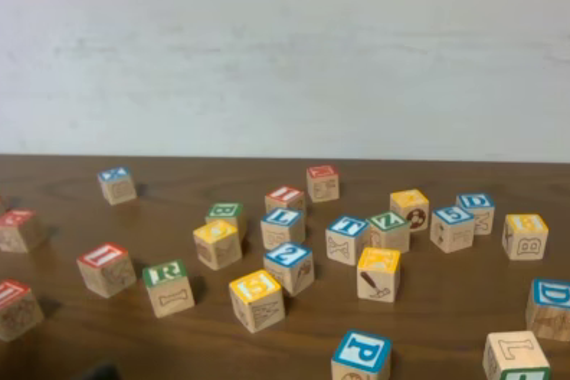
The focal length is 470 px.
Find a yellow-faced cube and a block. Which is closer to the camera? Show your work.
Yellow-faced cube: at (258, 298), depth ≈ 33.7 cm
Block: at (360, 363), depth ≈ 28.3 cm
Depths: 28.3 < 33.7
Closer to the camera: block
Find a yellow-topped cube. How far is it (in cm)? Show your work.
Position in the image: (379, 264)
Edges: (378, 249), (378, 300)
Apparent span = 300 − 249 = 51 px
Physical span ≈ 4.0 cm
Distance from the camera = focal length × physical span / apparent span = 470 × 4.0 / 51 = 36.9 cm
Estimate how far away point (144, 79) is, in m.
0.596
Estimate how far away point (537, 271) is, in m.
0.407
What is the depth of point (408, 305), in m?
0.373
